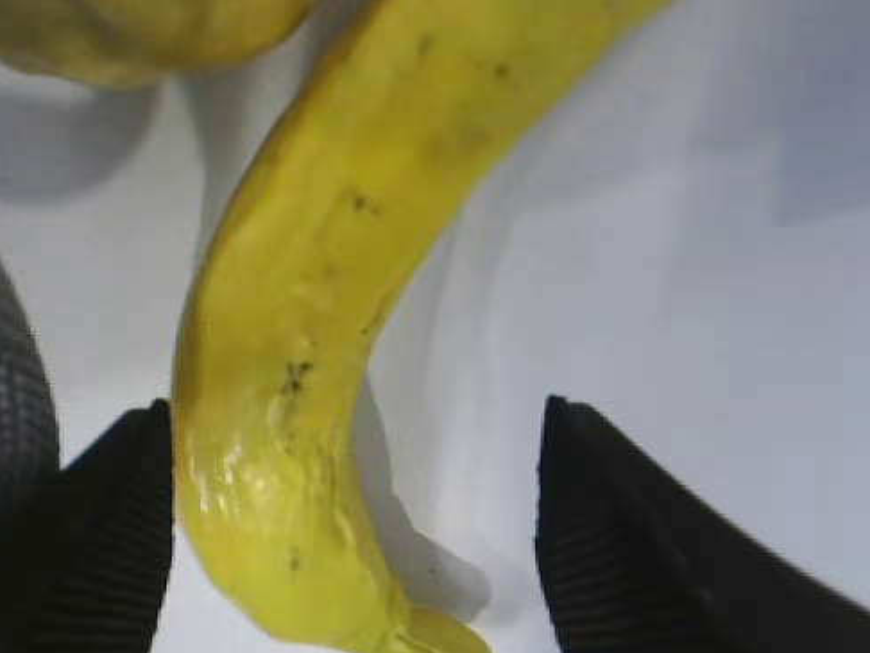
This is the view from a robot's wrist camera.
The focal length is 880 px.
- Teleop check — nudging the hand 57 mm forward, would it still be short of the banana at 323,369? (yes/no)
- No.
